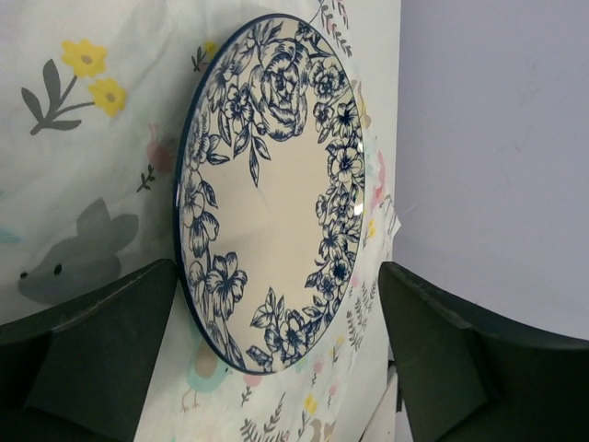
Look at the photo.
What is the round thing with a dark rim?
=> It is a decorated plate.
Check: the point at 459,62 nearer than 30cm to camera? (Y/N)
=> N
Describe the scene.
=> A cream plate with dark blue floral decoration and a blue rim lies on a pale cloth printed with flowers and animals. Two dark gripper fingers reach in from the bottom of the view. A plain greyish surface fills the right side.
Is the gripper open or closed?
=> The gripper is open, with its fingers apart.
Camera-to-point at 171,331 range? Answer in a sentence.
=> The range from the camera to the point at 171,331 is 17.5cm.
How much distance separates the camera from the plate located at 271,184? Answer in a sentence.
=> The camera is separated from the plate located at 271,184 by 22.8cm.
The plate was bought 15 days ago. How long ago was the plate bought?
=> 15 days ago
